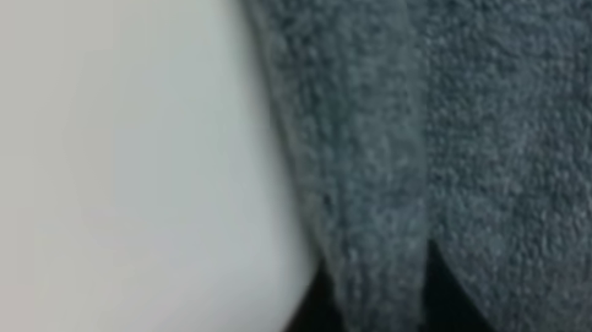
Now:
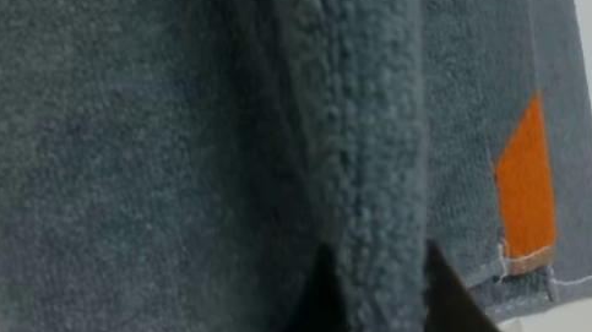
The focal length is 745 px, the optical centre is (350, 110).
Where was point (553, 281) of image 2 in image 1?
out of view
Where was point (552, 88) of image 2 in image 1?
out of view
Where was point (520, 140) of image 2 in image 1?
out of view
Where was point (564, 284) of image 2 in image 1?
out of view
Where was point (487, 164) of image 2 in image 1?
out of view
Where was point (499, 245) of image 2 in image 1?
out of view
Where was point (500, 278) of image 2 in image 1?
out of view
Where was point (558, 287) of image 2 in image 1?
out of view
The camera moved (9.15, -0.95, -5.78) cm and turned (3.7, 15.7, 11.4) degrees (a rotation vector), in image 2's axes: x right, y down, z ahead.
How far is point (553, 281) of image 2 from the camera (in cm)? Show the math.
Same point in image 1: out of view, so can't triangulate
Depth by eye: about 22.7 cm
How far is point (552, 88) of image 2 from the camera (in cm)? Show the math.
Same point in image 1: out of view, so can't triangulate
Depth by eye: about 22.3 cm
